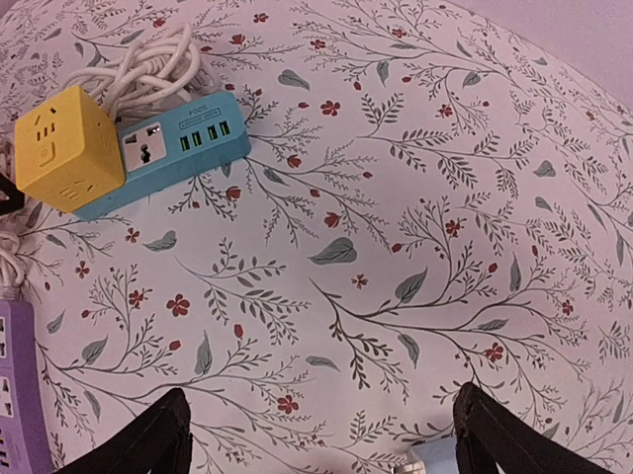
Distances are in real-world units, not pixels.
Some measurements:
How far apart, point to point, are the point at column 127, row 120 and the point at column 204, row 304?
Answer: 16.7 cm
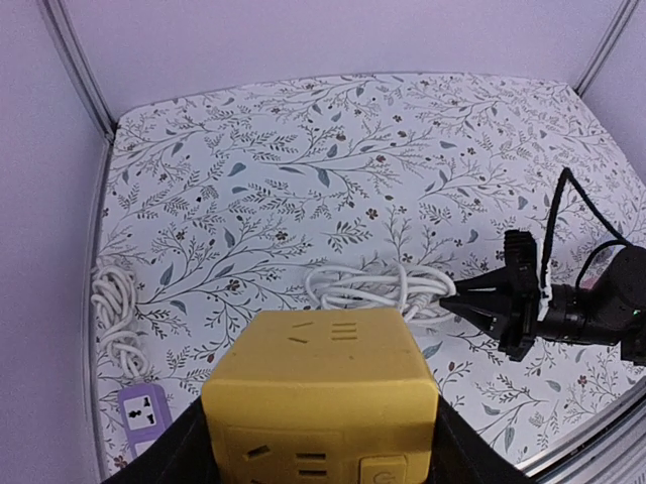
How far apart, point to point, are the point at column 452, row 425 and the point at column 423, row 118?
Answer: 58.8 cm
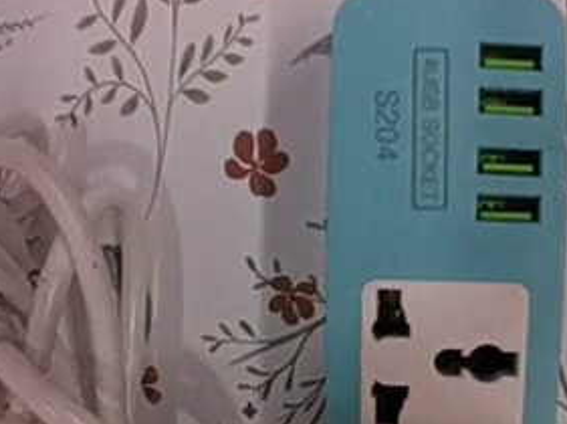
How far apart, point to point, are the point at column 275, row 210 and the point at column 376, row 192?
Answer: 4.2 cm
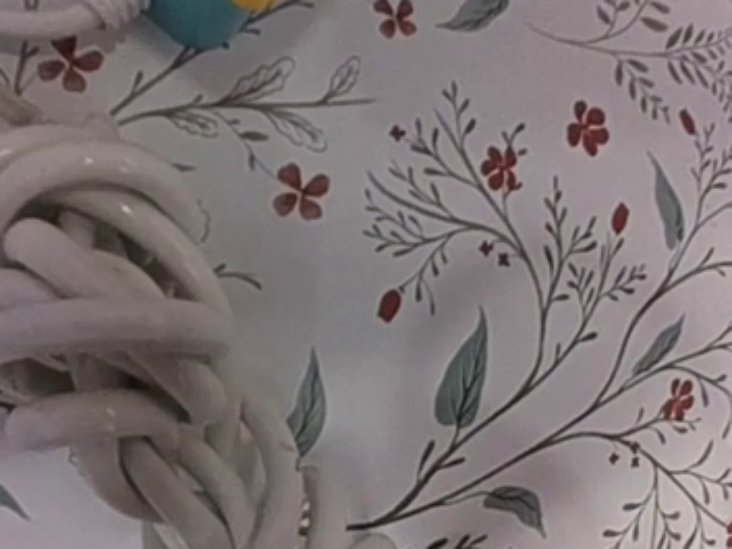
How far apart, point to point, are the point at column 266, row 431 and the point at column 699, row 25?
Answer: 20.9 cm
